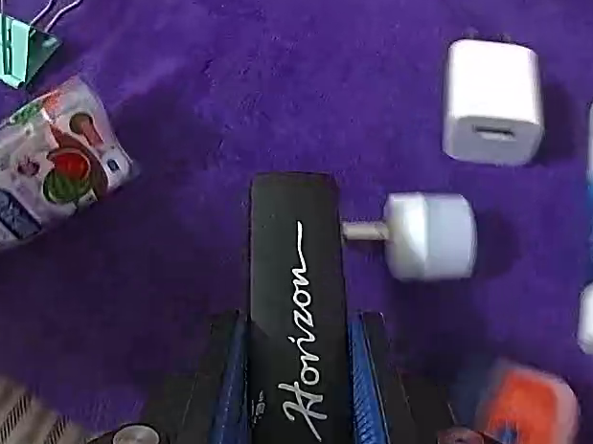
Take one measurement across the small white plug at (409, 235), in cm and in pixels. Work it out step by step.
Real size ~ 2.3 cm
Edges: (409, 193), (409, 279)
Size in pixels = 279 - 193 = 86 px
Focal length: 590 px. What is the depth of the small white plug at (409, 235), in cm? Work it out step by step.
Depth = focal length * real size / size in pixels = 590 * 2.3 / 86 = 15.8 cm
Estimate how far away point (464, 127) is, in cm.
16.7
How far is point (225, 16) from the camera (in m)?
0.221
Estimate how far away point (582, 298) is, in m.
0.157
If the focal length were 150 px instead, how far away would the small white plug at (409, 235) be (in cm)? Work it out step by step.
Depth = focal length * real size / size in pixels = 150 * 2.3 / 86 = 4.0 cm
